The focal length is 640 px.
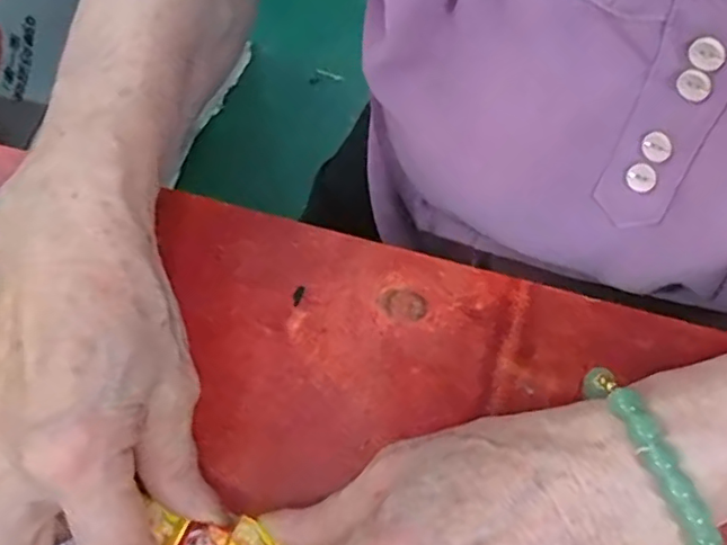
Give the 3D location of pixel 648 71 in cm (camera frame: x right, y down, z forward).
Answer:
(10.9, -7.7, 23.9)

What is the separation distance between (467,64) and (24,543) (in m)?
0.23

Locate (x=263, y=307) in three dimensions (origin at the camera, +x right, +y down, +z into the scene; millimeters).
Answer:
(-43, 16, 280)

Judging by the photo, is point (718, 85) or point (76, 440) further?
point (718, 85)

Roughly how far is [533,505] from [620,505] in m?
0.03

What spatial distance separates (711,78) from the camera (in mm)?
225

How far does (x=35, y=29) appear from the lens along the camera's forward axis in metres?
0.68

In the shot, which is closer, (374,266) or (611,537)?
(611,537)

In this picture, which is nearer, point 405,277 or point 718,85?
point 718,85

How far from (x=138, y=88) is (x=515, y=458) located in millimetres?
192

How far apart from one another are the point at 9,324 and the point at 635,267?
24.6 centimetres

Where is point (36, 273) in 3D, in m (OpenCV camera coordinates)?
(-0.104, 0.000, 0.209)

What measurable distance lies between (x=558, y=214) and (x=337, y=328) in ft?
0.38

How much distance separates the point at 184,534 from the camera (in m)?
0.24

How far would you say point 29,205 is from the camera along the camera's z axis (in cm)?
21.9

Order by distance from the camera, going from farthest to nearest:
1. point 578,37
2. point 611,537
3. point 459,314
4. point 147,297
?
point 459,314
point 578,37
point 147,297
point 611,537

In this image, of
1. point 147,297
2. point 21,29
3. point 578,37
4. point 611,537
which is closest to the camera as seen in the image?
point 611,537

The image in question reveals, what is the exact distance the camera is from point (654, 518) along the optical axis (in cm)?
18.7

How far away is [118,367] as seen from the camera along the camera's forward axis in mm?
202

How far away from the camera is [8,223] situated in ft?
0.72

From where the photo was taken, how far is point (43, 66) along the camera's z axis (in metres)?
0.71

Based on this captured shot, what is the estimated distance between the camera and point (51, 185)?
21.9 centimetres

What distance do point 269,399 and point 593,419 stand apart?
13.4 cm
